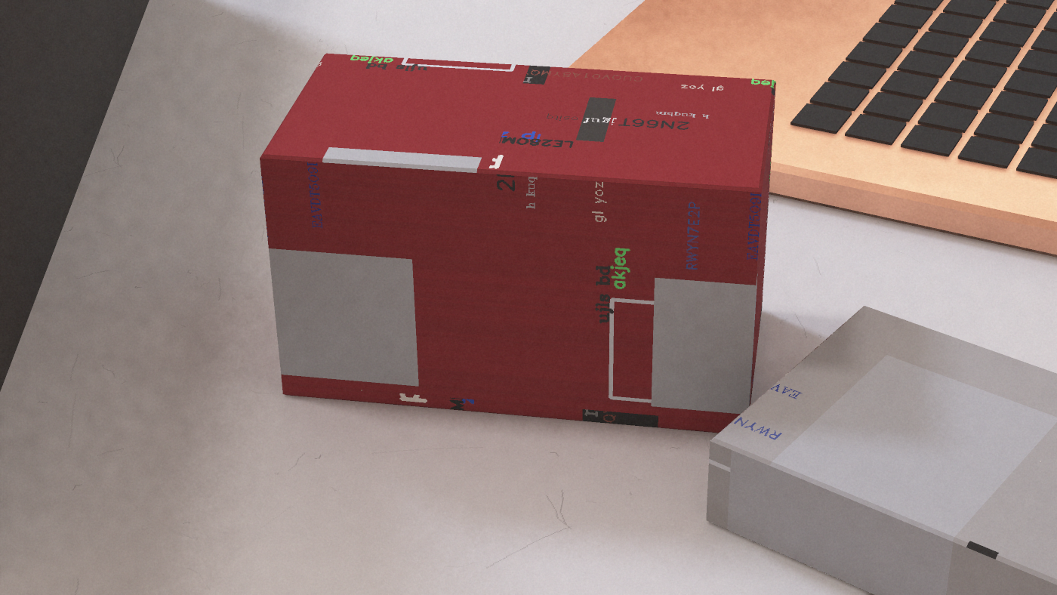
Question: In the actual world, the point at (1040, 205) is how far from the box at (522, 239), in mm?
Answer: 189mm.

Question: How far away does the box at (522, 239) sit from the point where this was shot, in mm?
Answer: 477mm.

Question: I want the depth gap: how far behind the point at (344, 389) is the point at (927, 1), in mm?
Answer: 201mm.

